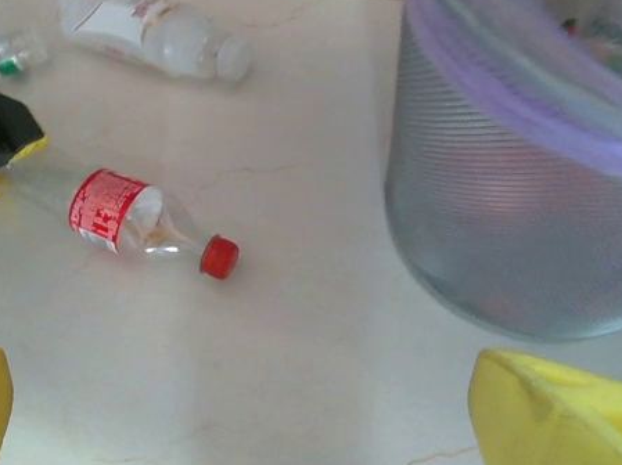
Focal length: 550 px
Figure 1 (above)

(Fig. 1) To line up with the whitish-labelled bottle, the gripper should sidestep left.
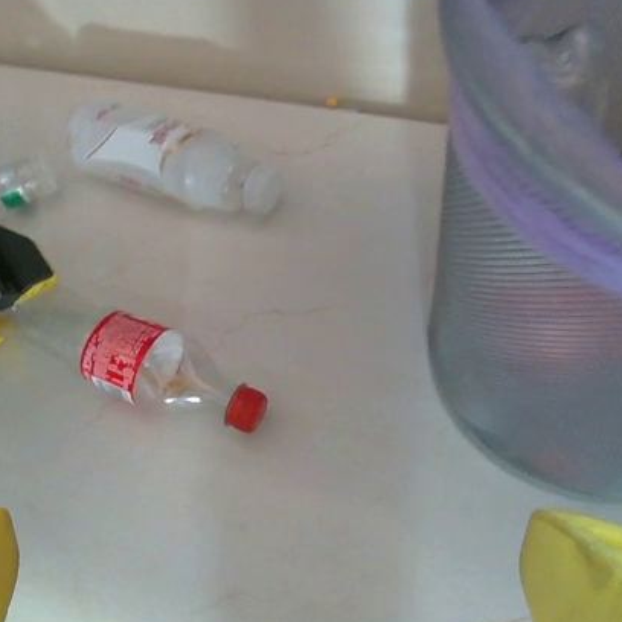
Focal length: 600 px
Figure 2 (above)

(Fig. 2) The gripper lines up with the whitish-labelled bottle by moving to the left.
